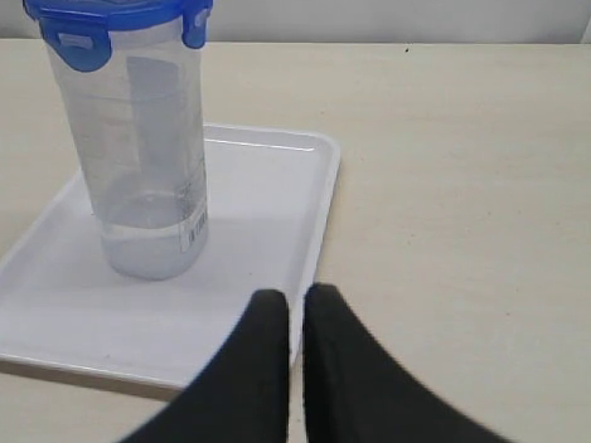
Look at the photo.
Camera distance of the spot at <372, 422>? 7.1 cm
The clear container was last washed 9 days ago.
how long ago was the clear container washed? 9 days ago
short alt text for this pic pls Clear lidded container on a white tray, gripper in front
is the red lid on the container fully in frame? The lid is blue, and it's cut off at the top.
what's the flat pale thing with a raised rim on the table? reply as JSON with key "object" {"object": "tray"}
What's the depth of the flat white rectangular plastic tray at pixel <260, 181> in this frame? 47.8 cm
